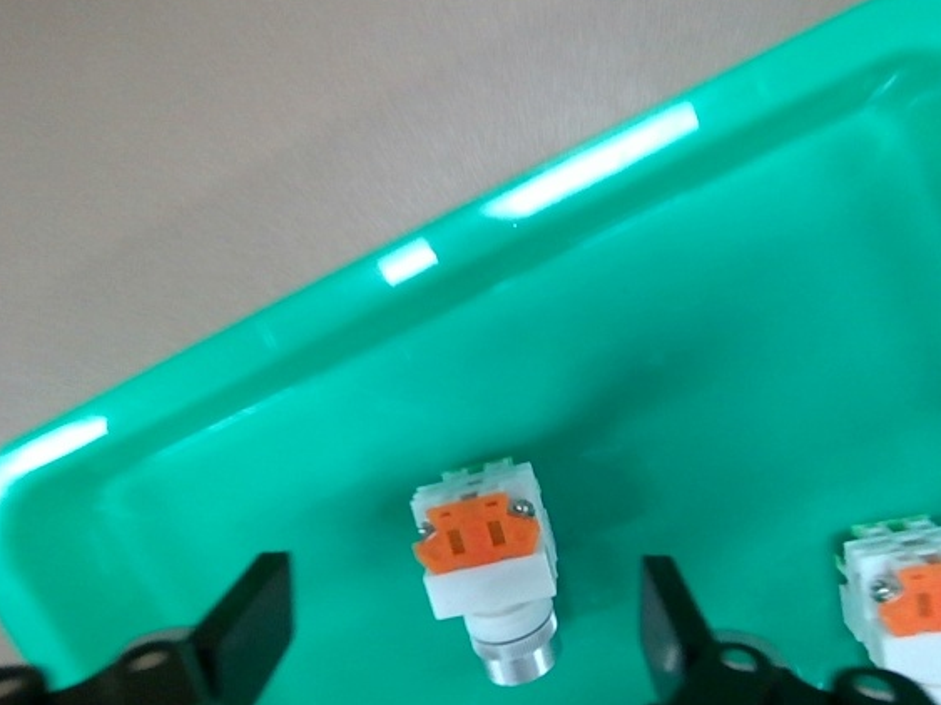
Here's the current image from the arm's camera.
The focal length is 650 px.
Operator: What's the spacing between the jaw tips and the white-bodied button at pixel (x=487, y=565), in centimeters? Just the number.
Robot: 2.1
